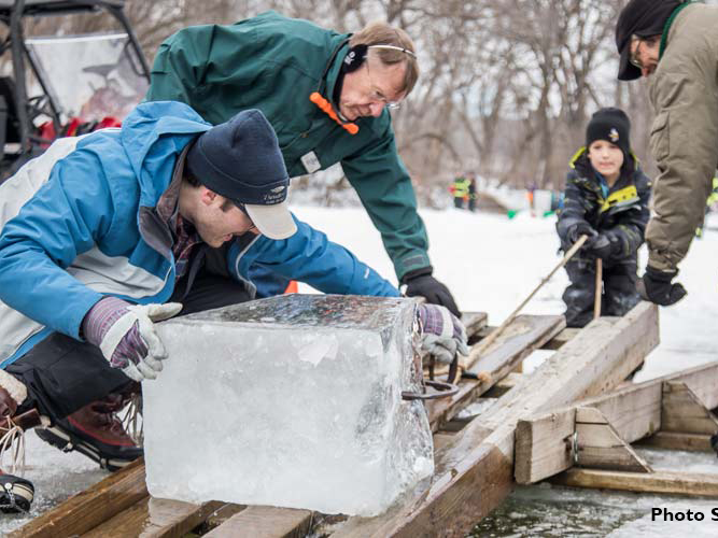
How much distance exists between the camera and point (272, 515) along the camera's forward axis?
90.2 inches

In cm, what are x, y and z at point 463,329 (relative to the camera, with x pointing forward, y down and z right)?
(300, 16, 27)

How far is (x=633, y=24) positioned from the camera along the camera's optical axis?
3522mm

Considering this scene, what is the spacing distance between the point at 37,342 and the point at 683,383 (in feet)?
6.90

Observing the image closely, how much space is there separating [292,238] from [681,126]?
1.20 m

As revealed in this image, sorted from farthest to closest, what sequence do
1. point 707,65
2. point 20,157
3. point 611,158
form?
point 20,157 > point 611,158 > point 707,65

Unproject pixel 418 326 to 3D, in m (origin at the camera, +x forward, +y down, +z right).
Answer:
(2.65, 0.13, 0.14)

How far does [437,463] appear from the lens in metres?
2.64

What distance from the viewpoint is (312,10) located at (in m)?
23.9

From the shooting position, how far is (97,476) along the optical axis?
122 inches

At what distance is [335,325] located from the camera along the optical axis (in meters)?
2.21

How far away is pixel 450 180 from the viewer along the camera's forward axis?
3513 cm

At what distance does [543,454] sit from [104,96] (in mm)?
7696

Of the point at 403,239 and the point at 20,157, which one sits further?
the point at 20,157

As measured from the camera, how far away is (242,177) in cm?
247

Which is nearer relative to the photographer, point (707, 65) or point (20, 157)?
point (707, 65)

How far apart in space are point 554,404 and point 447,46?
2652cm

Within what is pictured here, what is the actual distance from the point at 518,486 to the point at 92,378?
44.8 inches

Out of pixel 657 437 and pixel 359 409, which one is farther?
pixel 657 437

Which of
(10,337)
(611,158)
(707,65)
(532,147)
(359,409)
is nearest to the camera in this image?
(359,409)

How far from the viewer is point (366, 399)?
221 centimetres

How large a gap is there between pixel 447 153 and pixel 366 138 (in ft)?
134

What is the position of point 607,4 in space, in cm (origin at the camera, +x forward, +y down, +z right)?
(3145, -726, 683)
